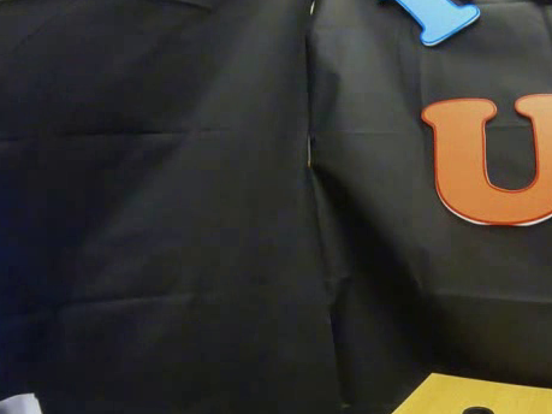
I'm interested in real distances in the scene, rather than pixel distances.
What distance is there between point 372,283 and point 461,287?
0.198 m

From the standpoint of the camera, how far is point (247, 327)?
2.418ft

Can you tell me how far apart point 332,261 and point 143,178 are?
1.456 feet

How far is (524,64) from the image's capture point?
61.2 centimetres

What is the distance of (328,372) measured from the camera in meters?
0.776

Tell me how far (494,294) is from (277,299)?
0.435m

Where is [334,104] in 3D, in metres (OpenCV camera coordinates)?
(0.119, -0.270, 0.848)

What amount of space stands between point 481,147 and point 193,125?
565 mm

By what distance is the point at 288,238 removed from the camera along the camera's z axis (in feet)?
2.635

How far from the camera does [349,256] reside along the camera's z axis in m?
0.818

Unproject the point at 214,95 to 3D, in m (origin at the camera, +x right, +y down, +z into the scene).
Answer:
(-0.140, -0.274, 0.796)

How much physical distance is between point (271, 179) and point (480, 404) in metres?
0.629

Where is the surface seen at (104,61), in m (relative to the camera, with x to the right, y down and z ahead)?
(-0.375, -0.367, 0.706)

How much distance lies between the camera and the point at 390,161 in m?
0.771

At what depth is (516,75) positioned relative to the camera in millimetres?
623

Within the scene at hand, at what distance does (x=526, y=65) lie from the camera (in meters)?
0.611

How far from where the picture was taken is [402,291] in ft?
2.422

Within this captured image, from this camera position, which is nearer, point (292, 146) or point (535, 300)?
point (535, 300)

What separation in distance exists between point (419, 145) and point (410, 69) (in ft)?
0.689

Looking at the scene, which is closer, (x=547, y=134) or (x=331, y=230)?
(x=547, y=134)

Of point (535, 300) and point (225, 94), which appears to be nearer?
point (535, 300)
